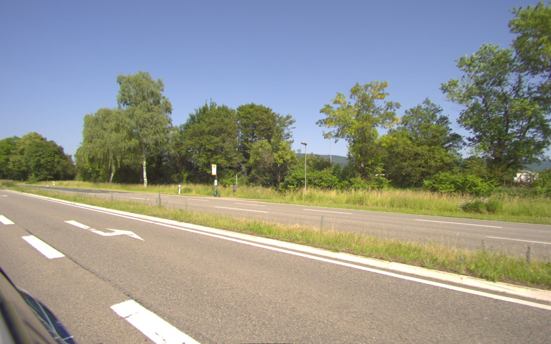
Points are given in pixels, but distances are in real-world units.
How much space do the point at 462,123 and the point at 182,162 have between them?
45847 mm

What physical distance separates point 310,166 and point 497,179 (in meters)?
18.9

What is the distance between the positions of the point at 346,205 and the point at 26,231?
1720 centimetres

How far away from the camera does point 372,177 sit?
102 ft

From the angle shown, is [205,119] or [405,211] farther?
[205,119]

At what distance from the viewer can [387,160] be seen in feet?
96.4

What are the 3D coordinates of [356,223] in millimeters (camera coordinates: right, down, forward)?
(3255, 1935, 10905)

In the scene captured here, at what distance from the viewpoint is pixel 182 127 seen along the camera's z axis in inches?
2023

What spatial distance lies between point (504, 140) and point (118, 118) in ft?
163

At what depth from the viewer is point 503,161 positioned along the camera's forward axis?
87.3ft

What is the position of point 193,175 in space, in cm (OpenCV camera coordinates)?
(-1423, 84, 5216)

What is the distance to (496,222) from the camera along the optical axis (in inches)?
517

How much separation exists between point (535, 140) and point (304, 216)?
23.5 m

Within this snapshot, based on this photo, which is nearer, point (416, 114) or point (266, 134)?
point (416, 114)

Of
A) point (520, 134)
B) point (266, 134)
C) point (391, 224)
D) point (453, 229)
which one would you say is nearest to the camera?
point (453, 229)

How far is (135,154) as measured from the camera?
44353 millimetres

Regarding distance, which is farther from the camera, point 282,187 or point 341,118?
point 282,187

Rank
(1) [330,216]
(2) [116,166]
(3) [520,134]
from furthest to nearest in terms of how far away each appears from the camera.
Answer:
(2) [116,166]
(3) [520,134]
(1) [330,216]

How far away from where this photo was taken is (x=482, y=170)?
24696 millimetres

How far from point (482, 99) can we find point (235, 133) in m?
31.3

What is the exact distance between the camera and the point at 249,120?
44.5 m

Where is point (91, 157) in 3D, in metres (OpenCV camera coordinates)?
(-30.98, -2.34, 49.49)

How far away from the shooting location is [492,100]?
25.3 meters
